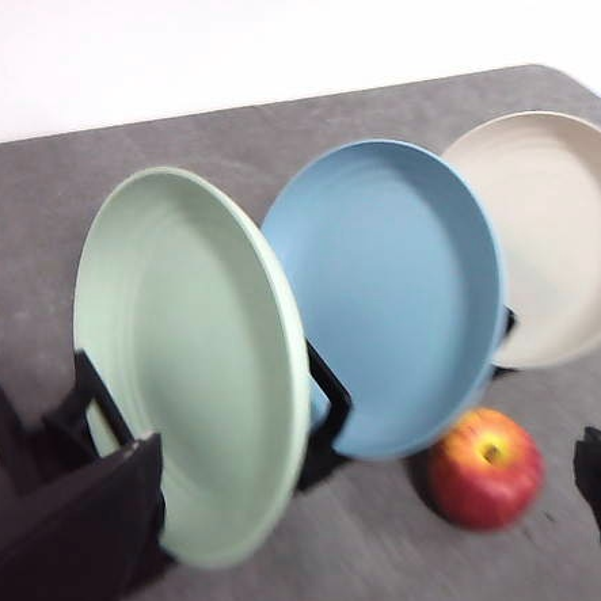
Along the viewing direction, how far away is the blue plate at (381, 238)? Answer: 41 centimetres
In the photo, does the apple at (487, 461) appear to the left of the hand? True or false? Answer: False
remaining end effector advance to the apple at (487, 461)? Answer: 21 centimetres
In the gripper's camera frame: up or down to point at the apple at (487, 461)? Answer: Down
